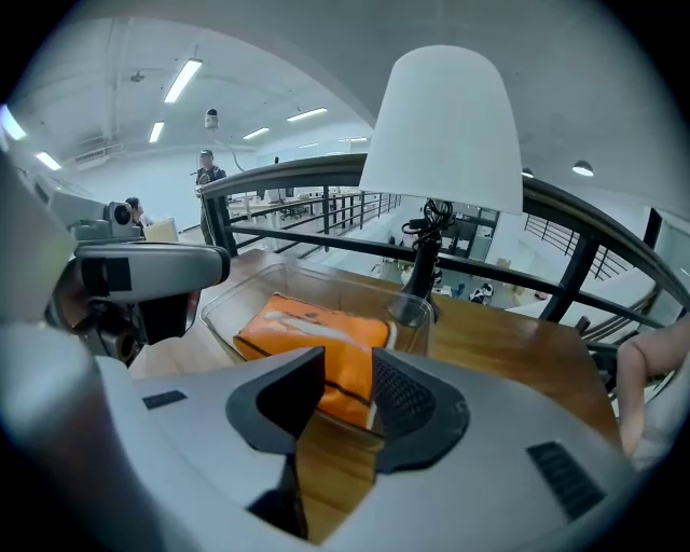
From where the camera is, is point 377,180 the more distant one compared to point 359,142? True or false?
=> false
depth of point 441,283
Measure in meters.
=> 4.591
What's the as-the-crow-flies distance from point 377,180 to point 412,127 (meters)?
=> 0.062
